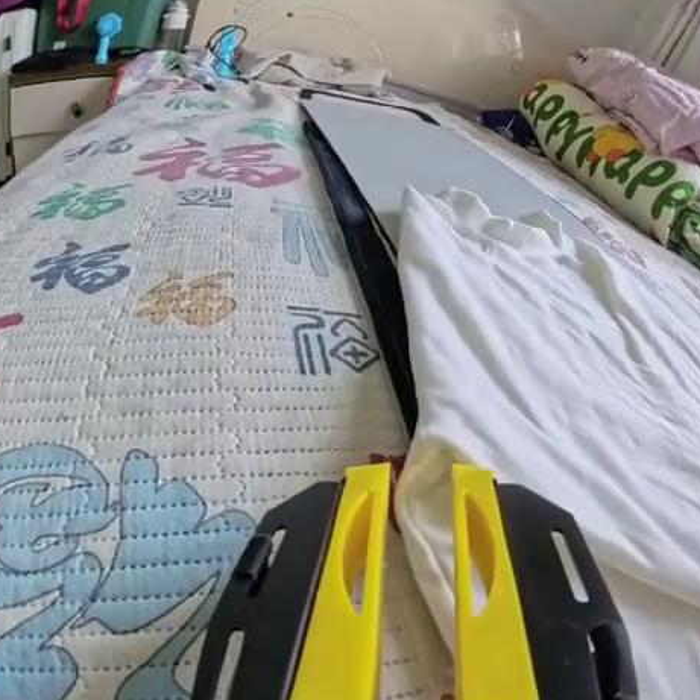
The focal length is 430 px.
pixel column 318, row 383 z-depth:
28 centimeters
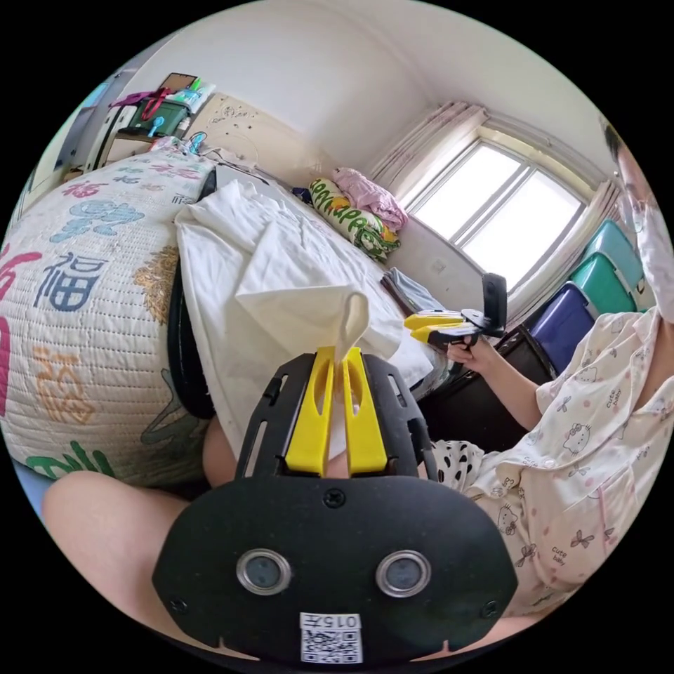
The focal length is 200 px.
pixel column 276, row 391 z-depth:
9 centimeters
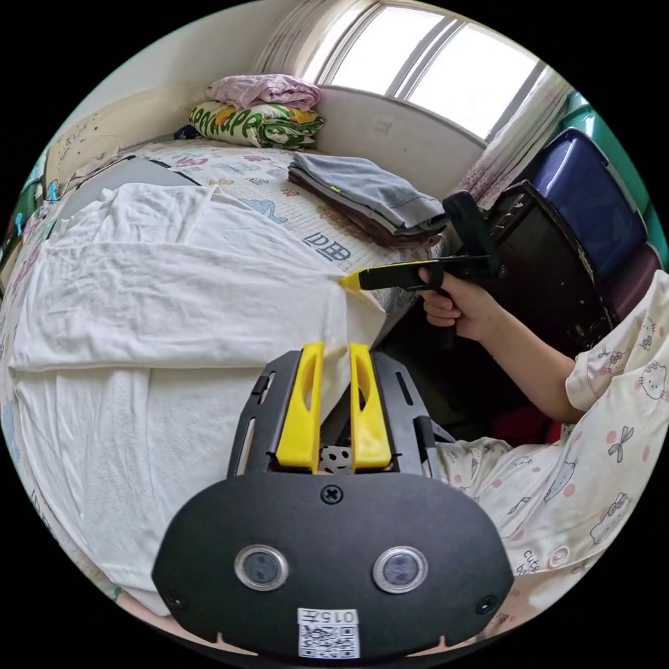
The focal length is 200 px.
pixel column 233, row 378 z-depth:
18 centimeters
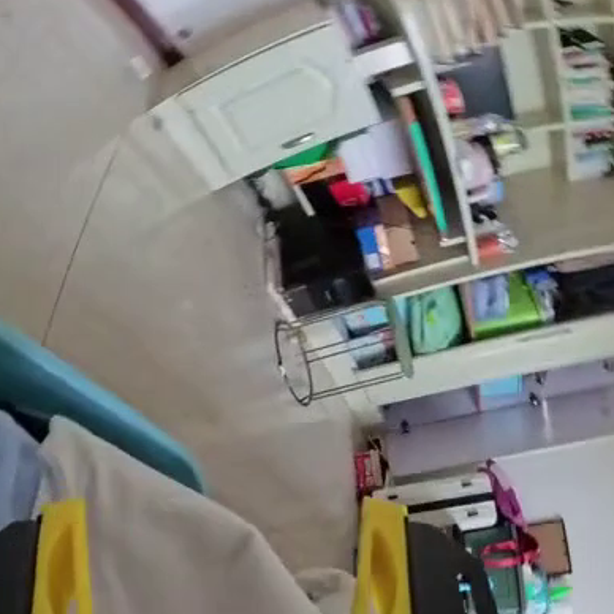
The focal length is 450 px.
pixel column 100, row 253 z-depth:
98 centimeters
